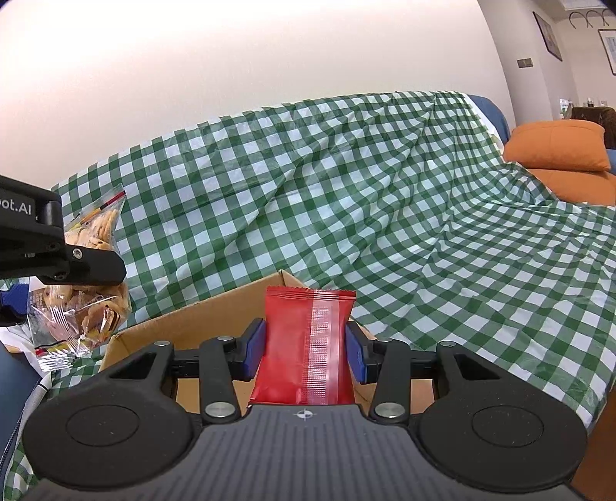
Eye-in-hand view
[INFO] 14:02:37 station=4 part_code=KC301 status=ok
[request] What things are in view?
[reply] Red packet, clear snack bag, cardboard box, checkered cloth, orange cushions, grippers
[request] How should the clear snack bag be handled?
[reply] Grip it gently to avoid crushing the contents
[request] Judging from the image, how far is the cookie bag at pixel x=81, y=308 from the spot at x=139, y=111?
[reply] 72 cm.
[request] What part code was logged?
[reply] The logged part code is KC301.
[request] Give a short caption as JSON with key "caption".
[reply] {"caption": "A gripper holds a red packet near a cardboard box on a checkered cloth"}
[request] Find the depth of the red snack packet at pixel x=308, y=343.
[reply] 12 cm.
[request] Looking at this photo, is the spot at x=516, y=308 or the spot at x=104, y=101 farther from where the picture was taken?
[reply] The spot at x=104, y=101.
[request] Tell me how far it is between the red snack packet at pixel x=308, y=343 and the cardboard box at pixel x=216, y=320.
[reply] 31 cm.
